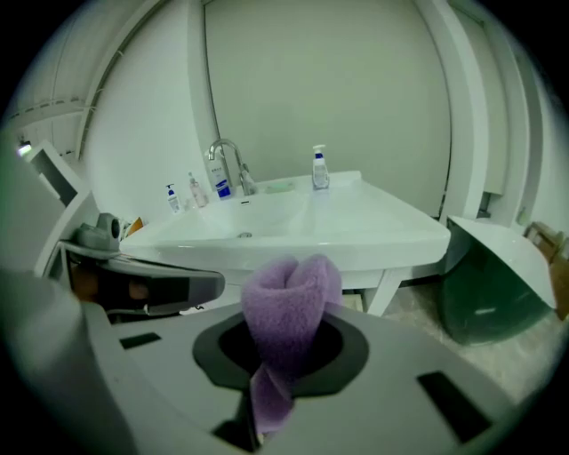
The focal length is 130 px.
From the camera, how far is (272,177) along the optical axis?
2.591 ft

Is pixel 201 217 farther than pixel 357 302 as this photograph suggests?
Yes

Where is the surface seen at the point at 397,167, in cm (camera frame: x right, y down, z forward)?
(67.0, -37.5, 62.9)

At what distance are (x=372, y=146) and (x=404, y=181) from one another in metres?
0.31

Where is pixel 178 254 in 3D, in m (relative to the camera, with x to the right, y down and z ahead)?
(-0.223, 0.051, 0.232)

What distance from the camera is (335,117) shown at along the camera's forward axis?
569mm

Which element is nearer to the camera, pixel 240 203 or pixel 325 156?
pixel 240 203

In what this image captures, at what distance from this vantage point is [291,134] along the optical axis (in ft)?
2.14

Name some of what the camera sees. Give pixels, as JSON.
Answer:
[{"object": "purple cloth", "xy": [289, 307]}]

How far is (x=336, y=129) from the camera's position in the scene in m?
0.60

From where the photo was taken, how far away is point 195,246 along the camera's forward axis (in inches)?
8.26

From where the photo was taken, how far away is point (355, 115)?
1.776 ft

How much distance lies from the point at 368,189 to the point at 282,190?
1.038ft

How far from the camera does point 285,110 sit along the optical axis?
588 millimetres

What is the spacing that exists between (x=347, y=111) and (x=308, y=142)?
0.913ft

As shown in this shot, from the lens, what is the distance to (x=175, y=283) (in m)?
0.08

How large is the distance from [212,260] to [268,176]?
692mm

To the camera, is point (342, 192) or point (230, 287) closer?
point (230, 287)
